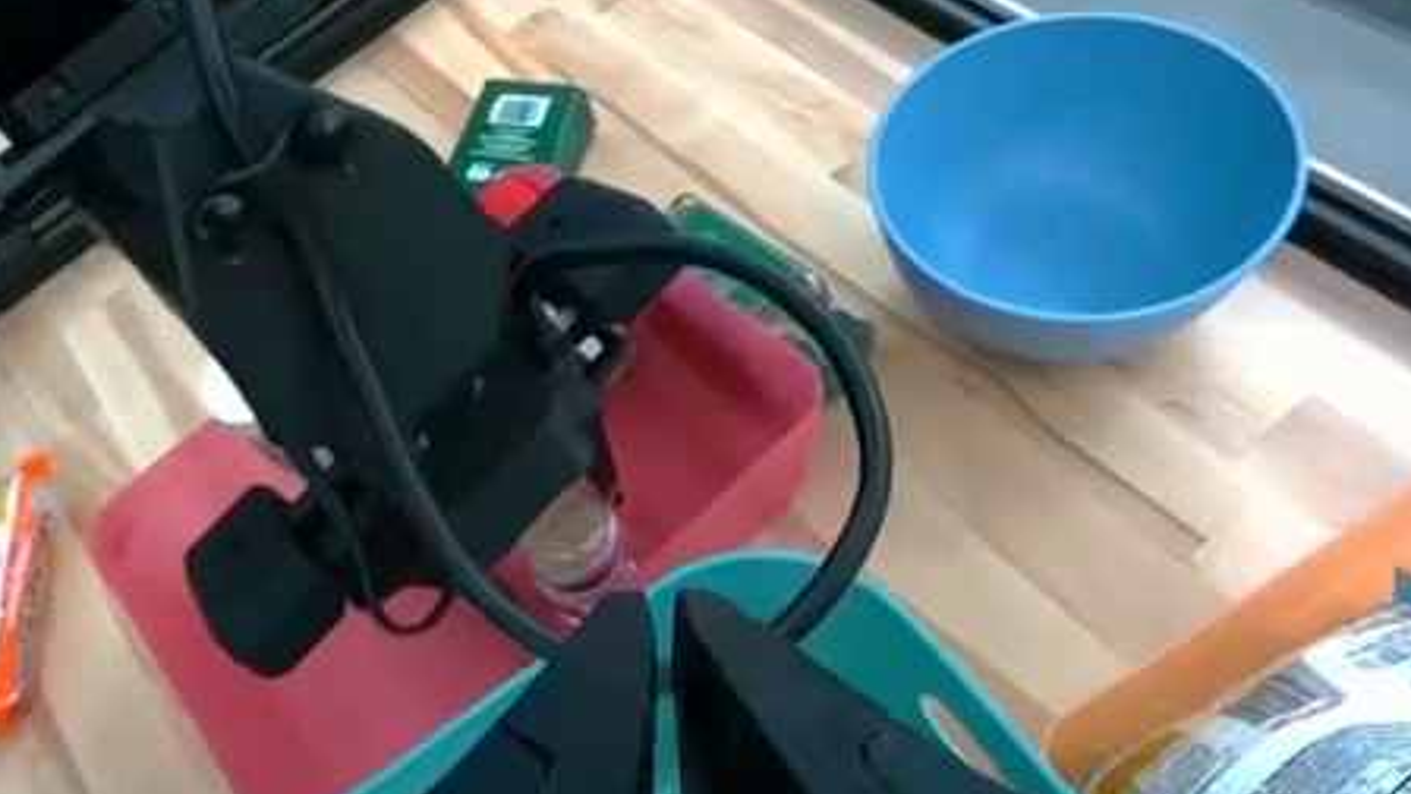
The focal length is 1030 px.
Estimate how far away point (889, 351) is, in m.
0.442
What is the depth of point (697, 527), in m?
0.363
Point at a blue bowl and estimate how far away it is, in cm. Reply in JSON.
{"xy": [1085, 181], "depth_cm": 43.2}
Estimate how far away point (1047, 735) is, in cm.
35.8
